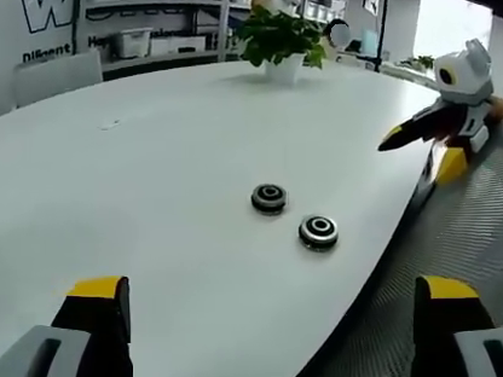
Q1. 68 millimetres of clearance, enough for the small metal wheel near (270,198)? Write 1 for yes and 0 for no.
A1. 1

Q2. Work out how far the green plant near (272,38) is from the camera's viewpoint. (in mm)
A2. 853 millimetres

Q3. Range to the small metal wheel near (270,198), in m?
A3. 0.306 metres

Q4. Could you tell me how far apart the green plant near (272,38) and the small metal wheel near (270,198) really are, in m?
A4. 0.742 metres

